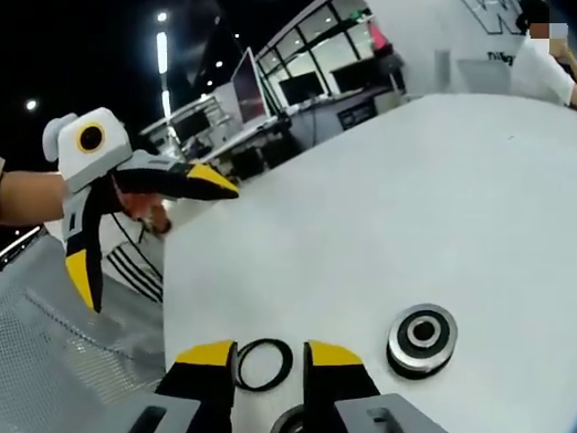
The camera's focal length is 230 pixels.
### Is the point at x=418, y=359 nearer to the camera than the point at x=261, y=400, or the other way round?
Looking at the point at x=261, y=400 and the point at x=418, y=359, the camera sits closer to the point at x=418, y=359.

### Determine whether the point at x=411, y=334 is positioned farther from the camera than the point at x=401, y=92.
no

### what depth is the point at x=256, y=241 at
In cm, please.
The image puts the point at x=256, y=241 at a depth of 30.5 centimeters.

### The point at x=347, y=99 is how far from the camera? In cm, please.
The point at x=347, y=99 lies at roughly 181.3 centimeters from the camera.

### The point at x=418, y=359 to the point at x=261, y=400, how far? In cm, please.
The estimated distance from the point at x=261, y=400 to the point at x=418, y=359 is 10.1 centimeters.

